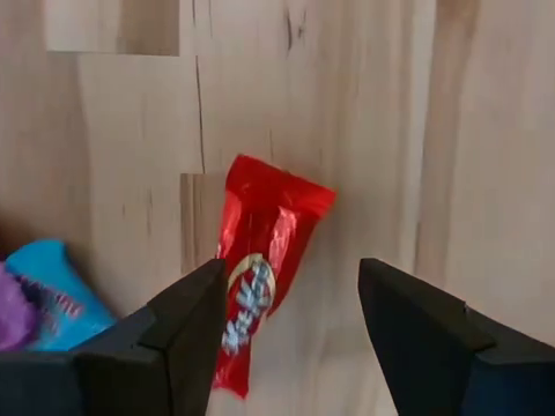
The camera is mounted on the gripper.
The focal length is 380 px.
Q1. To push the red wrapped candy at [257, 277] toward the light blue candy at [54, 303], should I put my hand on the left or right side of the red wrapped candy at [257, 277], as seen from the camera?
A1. right

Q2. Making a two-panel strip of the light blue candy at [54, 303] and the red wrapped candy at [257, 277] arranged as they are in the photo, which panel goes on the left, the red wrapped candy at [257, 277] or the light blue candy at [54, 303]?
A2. the light blue candy

